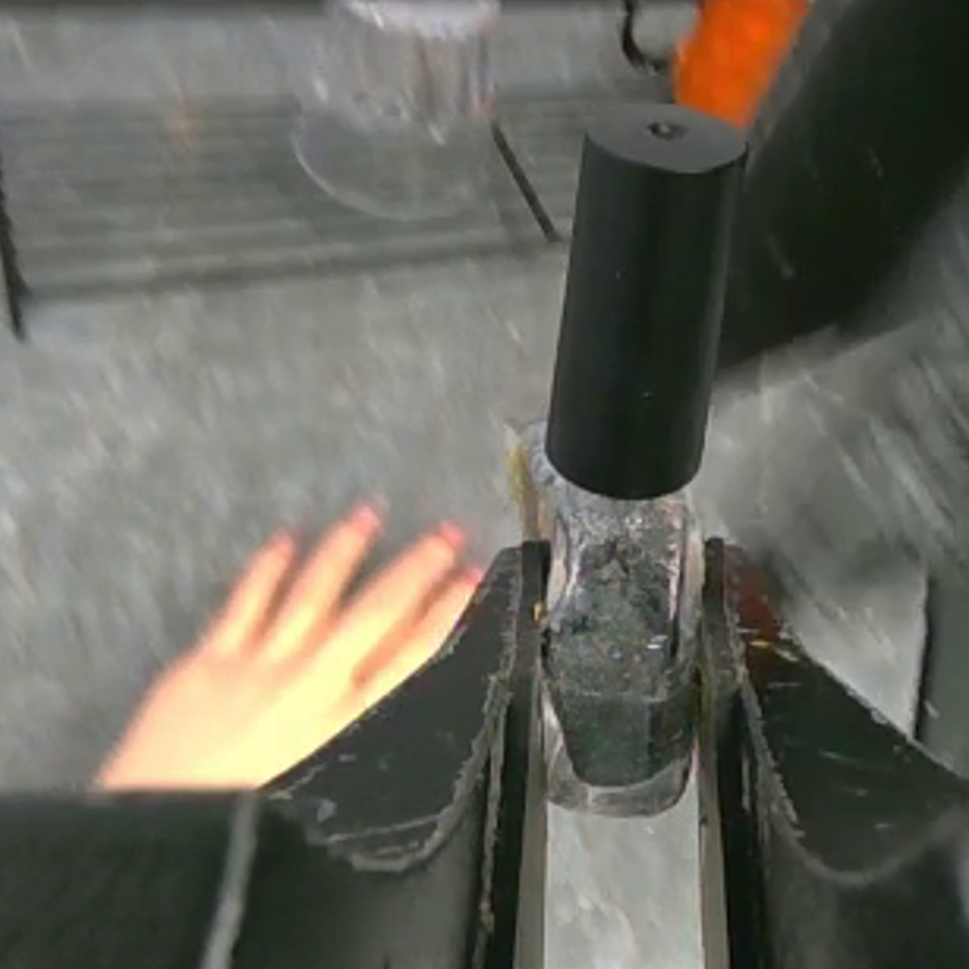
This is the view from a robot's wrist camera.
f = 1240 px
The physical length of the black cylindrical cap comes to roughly 36 millimeters.
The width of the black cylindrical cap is 14 millimeters.
